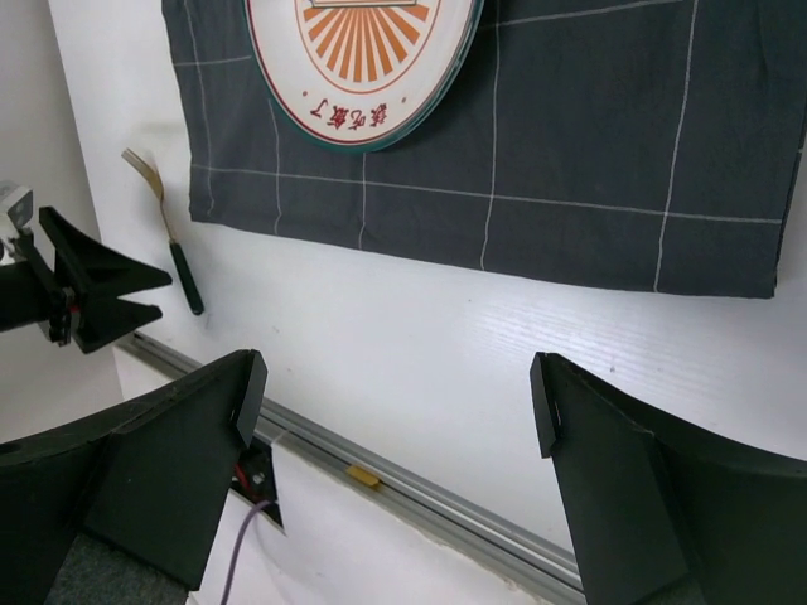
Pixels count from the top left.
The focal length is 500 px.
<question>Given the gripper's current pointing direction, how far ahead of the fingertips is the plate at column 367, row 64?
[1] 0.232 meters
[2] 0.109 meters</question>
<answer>1</answer>
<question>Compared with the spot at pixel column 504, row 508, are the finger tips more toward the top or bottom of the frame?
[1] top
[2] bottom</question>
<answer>1</answer>
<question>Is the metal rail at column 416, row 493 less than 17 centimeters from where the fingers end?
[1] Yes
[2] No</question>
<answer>2</answer>
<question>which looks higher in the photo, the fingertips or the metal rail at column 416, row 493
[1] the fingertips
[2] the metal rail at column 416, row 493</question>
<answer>1</answer>
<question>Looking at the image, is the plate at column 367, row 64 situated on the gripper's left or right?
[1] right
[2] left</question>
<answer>2</answer>
